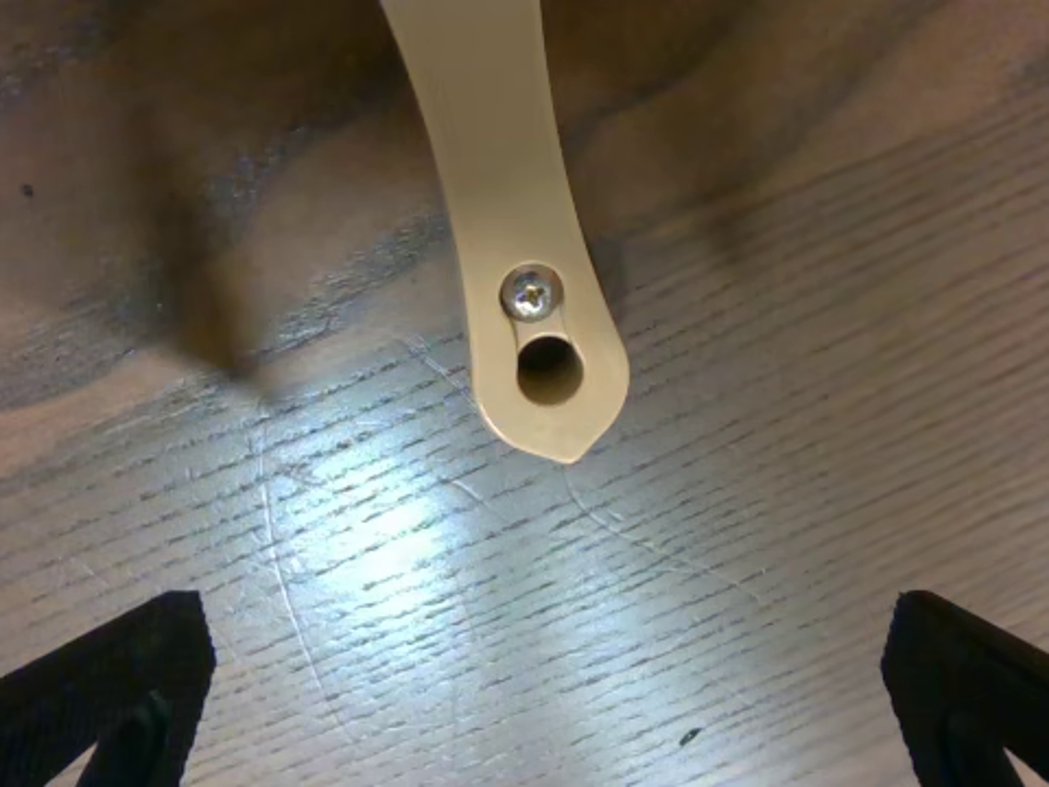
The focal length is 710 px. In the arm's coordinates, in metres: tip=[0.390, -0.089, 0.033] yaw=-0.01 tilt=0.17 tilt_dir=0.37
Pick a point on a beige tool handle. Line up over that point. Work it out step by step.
Beige tool handle: pixel (551, 372)
Where the gripper would land: (506, 492)
Error right in the picture: about 0.007 m
Error up in the picture: about 0.029 m
Picture right, in the arm's axes = (cos(yaw), sin(yaw)) = (cos(-0.01), sin(-0.01)) = (1.000, -0.010)
Picture up, in the arm's axes = (-sin(yaw), cos(yaw)) = (0.010, 1.000)
Move = error right * picture right + error up * picture up = 0.007 * (1.000, -0.010) + 0.029 * (0.010, 1.000) = (0.007, 0.029) m
Target = tip + move = (0.390, -0.089) + (0.007, 0.029) = (0.397, -0.060) m
Distance to move = sqrt(0.007^2 + 0.029^2) = 0.030 m
Lined up already (within 0.02 m)? 0.030 >= 0.02, so no
